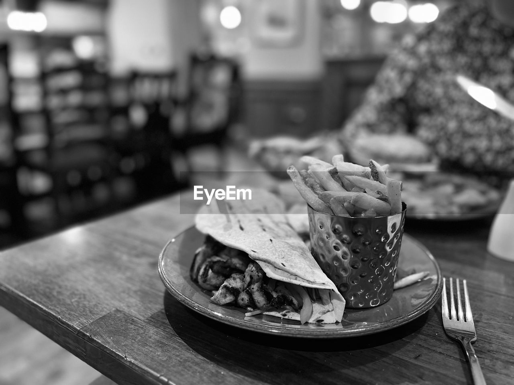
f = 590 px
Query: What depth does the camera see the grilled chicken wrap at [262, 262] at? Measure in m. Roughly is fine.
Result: 0.51
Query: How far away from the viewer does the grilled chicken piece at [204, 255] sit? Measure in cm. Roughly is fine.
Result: 56
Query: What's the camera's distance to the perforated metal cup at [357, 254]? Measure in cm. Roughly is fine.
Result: 50
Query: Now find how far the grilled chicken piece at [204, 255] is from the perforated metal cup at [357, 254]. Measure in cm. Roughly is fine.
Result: 15
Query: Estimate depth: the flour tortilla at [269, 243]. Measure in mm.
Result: 532
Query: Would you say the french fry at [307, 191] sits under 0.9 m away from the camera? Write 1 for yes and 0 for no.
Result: 1
